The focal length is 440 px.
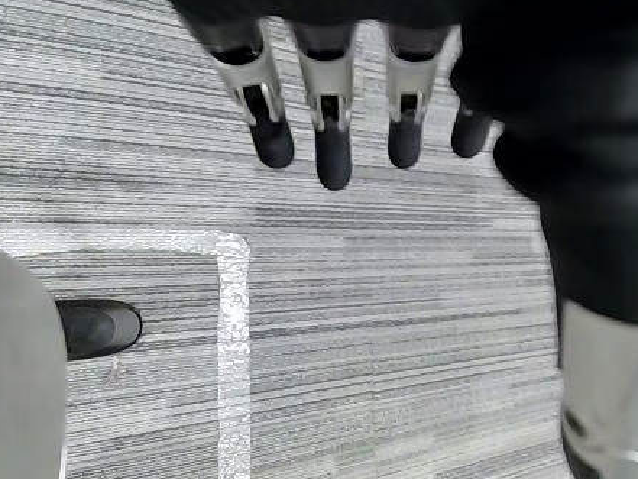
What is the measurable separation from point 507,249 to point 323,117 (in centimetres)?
69.9

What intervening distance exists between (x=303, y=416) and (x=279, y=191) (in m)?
0.31

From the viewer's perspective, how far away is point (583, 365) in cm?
6.2

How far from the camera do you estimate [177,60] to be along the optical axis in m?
0.60

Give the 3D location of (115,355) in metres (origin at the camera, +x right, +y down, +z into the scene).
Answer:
(-0.237, 0.137, 0.555)

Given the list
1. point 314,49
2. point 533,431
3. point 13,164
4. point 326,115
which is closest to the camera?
point 314,49

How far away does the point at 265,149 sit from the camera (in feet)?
0.54

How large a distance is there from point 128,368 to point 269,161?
47.6 centimetres

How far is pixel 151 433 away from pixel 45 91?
41.6cm

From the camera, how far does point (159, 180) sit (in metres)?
0.58

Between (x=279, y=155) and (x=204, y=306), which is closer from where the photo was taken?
(x=279, y=155)

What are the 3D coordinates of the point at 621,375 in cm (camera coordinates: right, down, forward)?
(4.3, 1.9, 5.8)

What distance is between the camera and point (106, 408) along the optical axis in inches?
21.55

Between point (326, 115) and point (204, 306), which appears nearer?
point (326, 115)

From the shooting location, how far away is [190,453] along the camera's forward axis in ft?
1.87

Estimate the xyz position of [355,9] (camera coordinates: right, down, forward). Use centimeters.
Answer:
(0.6, -3.6, 7.0)

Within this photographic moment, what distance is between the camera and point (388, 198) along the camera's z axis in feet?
2.23

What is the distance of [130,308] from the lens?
1.823 feet

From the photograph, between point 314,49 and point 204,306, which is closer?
point 314,49

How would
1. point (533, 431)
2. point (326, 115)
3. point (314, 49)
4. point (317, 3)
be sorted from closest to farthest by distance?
point (317, 3) → point (314, 49) → point (326, 115) → point (533, 431)

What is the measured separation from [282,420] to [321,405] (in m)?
0.06

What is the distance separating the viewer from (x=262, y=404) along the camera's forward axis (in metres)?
0.60

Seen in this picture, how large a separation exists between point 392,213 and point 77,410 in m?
0.48
